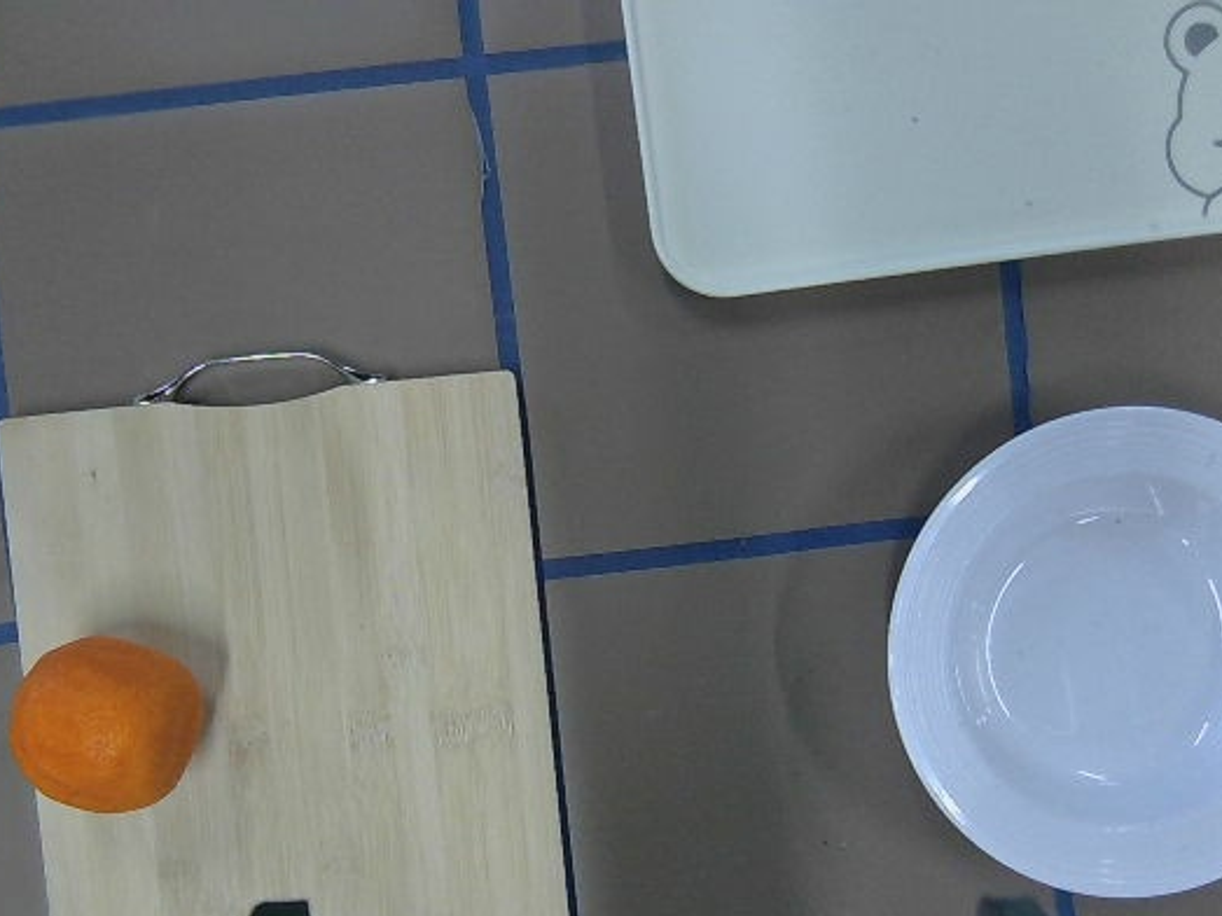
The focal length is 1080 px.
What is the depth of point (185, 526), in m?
0.51
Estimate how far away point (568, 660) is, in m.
0.52
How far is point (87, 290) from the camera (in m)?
0.51
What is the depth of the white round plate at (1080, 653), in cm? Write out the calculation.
Actual size ≈ 21.6 cm
Edge pixels: (1081, 414), (1081, 891)
Size in pixels = 891 - 414 = 477 px
Distance from the camera = focal length * actual size / size in pixels = 1080 * 21.6 / 477 = 48.9 cm
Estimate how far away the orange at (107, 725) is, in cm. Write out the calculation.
Actual size ≈ 7.5 cm
Edge pixels: (18, 696), (193, 754)
Size in pixels = sqrt((193 - 18)^2 + (754 - 696)^2) = 184 px
Distance from the camera = focal length * actual size / size in pixels = 1080 * 7.5 / 184 = 44.0 cm
